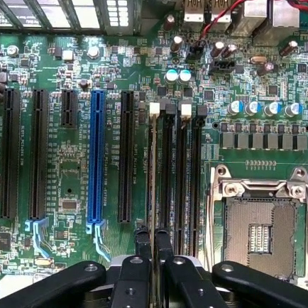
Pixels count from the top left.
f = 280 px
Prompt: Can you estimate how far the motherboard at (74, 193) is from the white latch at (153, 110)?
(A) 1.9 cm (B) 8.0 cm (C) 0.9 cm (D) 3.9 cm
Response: (B)

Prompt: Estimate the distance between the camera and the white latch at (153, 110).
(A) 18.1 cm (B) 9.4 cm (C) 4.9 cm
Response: (A)

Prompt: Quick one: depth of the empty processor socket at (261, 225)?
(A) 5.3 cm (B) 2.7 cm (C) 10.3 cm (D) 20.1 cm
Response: (D)

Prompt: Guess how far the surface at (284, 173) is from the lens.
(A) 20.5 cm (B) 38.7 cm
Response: (A)

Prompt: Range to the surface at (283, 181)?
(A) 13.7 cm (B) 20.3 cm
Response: (B)

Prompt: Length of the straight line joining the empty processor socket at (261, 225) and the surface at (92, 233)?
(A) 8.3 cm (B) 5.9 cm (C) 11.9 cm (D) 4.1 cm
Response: (C)

